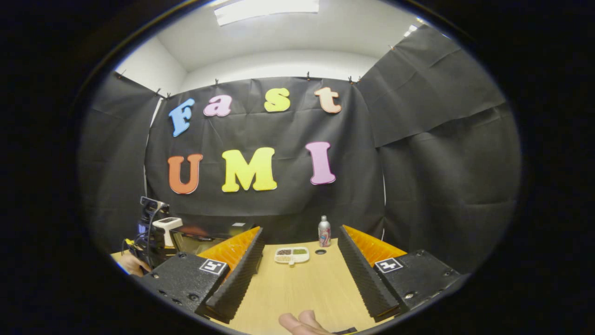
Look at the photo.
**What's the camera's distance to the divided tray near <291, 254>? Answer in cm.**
approximately 69.0 cm

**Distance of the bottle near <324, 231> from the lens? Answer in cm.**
approximately 78.3 cm

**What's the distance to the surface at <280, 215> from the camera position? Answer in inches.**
approximately 38.1 in

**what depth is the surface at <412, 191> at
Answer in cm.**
approximately 79.7 cm

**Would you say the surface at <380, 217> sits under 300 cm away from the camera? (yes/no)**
yes

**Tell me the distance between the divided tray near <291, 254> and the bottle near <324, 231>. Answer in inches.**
approximately 9.3 in

